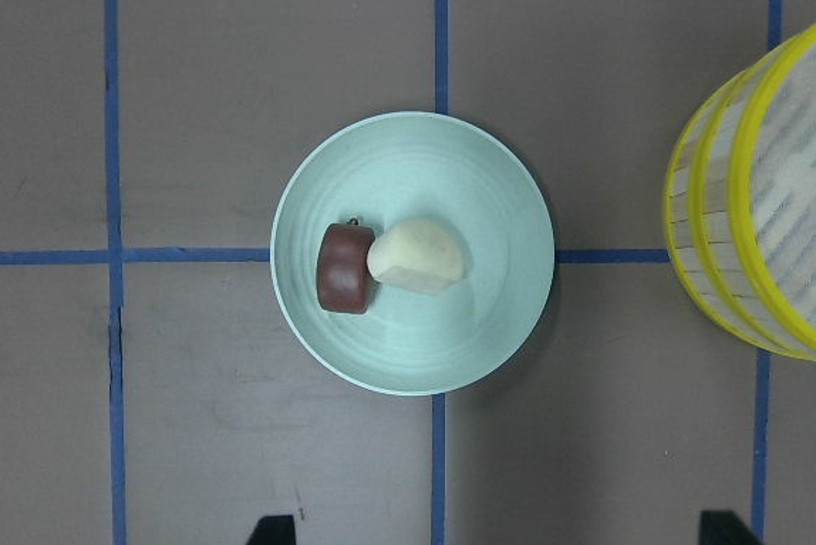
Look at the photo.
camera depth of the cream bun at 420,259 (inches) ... 17
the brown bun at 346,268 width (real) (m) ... 0.03
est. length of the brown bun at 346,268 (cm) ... 6
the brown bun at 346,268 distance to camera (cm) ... 45
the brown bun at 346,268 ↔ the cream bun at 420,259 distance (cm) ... 5
